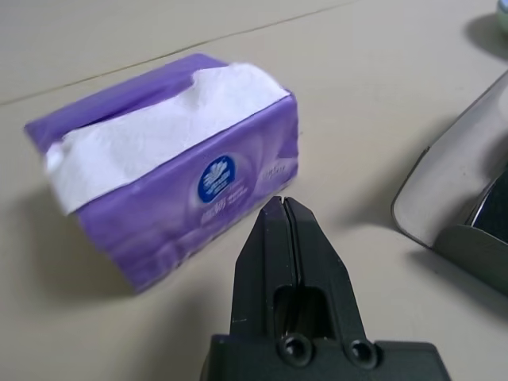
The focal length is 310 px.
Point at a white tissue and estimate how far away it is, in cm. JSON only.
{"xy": [99, 158], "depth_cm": 13.4}
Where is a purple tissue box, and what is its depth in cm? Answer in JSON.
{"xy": [151, 222], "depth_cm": 13.6}
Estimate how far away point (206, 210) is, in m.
0.158
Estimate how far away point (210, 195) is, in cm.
15.5
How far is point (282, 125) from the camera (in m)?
0.168
